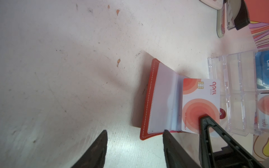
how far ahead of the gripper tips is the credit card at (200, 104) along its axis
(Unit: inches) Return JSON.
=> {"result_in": 2.4}
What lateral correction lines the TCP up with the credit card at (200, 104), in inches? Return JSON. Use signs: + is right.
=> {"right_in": 4.3}
